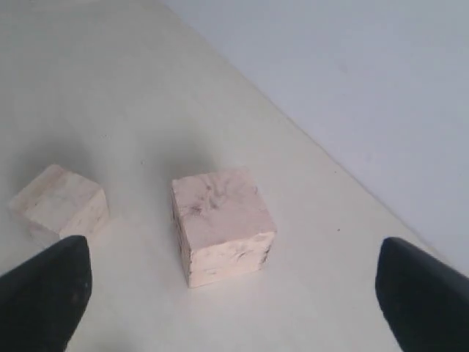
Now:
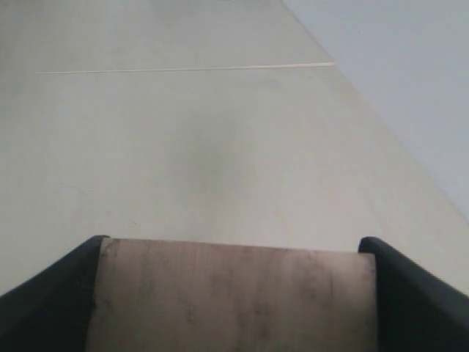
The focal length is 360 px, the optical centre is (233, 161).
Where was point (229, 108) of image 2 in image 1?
[59, 36]
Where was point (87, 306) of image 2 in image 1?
on the gripper
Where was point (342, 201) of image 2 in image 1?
[165, 85]
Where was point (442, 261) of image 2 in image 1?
[234, 105]
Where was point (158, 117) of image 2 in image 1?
out of view
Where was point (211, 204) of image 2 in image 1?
[61, 110]
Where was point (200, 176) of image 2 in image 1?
[46, 92]
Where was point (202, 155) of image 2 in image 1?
[43, 77]
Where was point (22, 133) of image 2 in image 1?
out of view
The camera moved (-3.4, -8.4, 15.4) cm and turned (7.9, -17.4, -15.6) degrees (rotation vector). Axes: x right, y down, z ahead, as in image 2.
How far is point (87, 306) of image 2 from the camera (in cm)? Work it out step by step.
Same point in image 1: it moves with the camera, so can't triangulate
Estimated depth: about 9.9 cm
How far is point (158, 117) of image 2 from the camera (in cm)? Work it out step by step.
Same point in image 1: out of view, so can't triangulate
Estimated depth: about 49.6 cm
